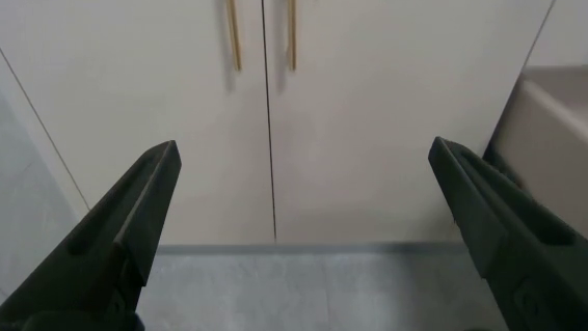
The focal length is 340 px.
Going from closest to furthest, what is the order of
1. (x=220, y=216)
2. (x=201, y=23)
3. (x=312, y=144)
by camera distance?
(x=201, y=23) → (x=312, y=144) → (x=220, y=216)

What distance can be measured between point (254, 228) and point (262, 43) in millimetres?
427

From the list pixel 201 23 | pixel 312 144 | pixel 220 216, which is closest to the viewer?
pixel 201 23

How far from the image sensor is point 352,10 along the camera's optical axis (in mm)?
479

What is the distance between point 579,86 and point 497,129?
13.5cm

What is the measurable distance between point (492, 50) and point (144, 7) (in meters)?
0.52

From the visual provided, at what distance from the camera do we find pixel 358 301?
82.0 cm

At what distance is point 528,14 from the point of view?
1.613 feet

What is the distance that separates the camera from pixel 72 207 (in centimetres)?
70.5

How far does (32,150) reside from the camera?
0.60 metres

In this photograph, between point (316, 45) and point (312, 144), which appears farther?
point (312, 144)

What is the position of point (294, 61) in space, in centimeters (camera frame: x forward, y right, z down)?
(49.6, -0.1, -15.1)

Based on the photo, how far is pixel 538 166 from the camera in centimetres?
52.3

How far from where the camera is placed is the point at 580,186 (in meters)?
0.45

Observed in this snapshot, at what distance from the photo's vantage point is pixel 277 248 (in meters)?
0.90

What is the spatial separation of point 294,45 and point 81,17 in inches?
12.13

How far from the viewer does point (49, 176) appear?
64.2 centimetres

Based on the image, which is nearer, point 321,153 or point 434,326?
point 321,153

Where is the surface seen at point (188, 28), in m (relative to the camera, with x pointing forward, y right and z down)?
(0.485, -0.155, -0.199)

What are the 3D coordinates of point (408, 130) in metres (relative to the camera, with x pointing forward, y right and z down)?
(0.612, 0.202, -0.063)

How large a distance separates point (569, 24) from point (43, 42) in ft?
2.56

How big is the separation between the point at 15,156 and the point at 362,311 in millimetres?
774
